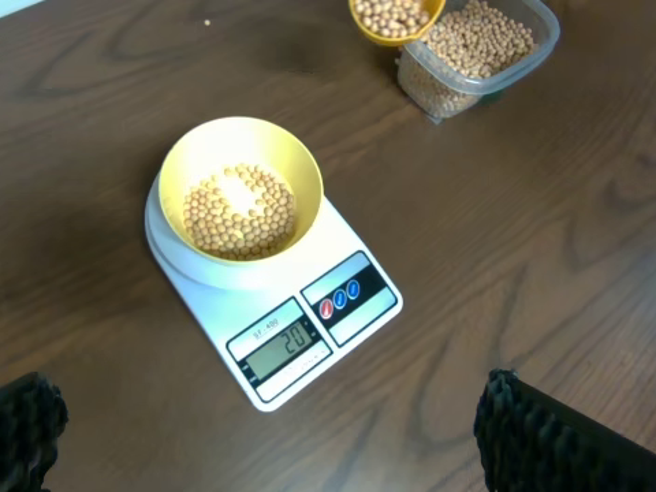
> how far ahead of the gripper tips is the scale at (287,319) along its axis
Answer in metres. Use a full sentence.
Only counting the approach direction, the scale at (287,319) is forward of the fingertip plane by 0.221 metres.
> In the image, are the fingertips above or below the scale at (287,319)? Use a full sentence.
In the image, the fingertips are below the scale at (287,319).
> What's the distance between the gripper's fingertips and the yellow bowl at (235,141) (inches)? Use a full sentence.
The Euclidean distance from the gripper fingertips to the yellow bowl at (235,141) is 11.4 inches.
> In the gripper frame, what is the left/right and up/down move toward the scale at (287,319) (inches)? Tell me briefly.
It's 0.4 inches to the right and 5.3 inches down.
